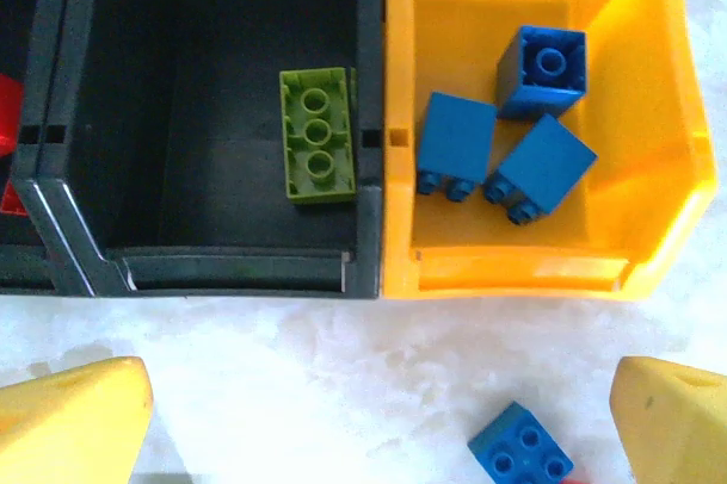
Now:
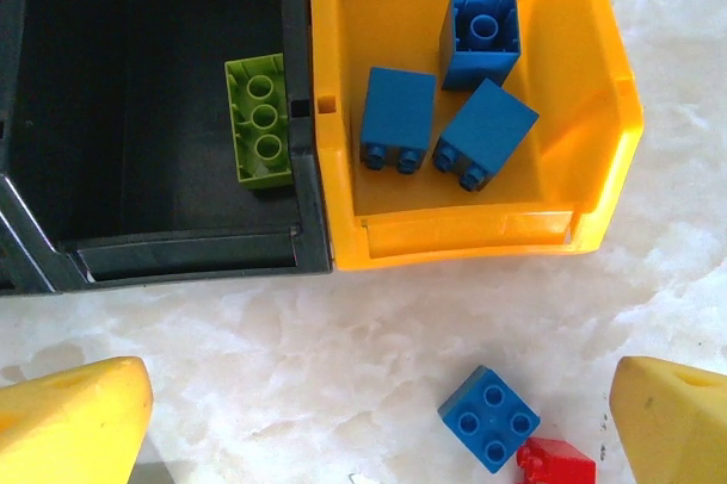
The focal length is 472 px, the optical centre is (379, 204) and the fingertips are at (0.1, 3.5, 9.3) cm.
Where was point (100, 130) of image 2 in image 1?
[148, 131]
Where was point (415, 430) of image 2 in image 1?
[443, 462]
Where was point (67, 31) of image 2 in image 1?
[126, 31]
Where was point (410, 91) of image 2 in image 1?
[469, 120]
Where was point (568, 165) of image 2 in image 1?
[624, 211]
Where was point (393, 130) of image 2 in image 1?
[449, 159]
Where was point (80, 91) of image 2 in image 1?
[134, 91]
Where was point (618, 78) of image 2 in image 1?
[695, 133]
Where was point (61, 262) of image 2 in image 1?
[105, 269]
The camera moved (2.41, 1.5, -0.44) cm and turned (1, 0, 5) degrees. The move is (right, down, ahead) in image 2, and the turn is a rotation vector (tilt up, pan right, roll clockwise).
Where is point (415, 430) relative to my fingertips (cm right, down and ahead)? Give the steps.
In image 1: (443, 462)
Lens distortion: small
Corrected for the turn = (443, 462) rotated by (-1, 0, -5) degrees = (466, 466)
Shift in x = 466 − 415 = 51 px
Pixels from centre = 466 − 379 = 87 px
Depth = (focal length × move right − pixels from centre × move ahead) / shift = (472 × 2.41 − 87 × (-0.44)) / 51 = (1137.52 − (-38.28)) / 51 = 1175.8 / 51 = 23.1 cm
Right of the camera = (x − centre x) × depth / focal length = (415 − 379) × 23.1 / 472 = 1.8 cm
Down from the camera = (y − centre y) × depth / focal length = (430 − 204) × 23.1 / 472 = 11.1 cm
From the fingertips = (right, down, depth) − fingertips = (1.8, 11.1, 23.1) − (0.1, 3.5, 9.3) = (1.7, 7.6, 13.8) cm
Between the fingers? no
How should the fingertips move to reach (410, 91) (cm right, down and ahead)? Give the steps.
In image 1: (469, 120)
Lens distortion: small
Corrected for the turn = (469, 120) rotated by (-1, 0, -5) degrees = (461, 121)
Shift in x = 461 − 410 = 51 px
Pixels from centre = 461 − 379 = 82 px
Depth = (focal length × move right − pixels from centre × move ahead) / shift = (472 × 2.41 − 82 × (-0.44)) / 51 = (1137.52 − (-36.08)) / 51 = 1173.6 / 51 = 23.0 cm
Right of the camera = (x − centre x) × depth / focal length = (410 − 379) × 23.0 / 472 = 1.5 cm
Down from the camera = (y − centre y) × depth / focal length = (91 − 204) × 23.0 / 472 = -5.5 cm
From the fingertips = (right, down, depth) − fingertips = (1.5, -5.5, 23.0) − (0.1, 3.5, 9.3) = (1.4, -9.0, 13.7) cm
Between the fingers? no
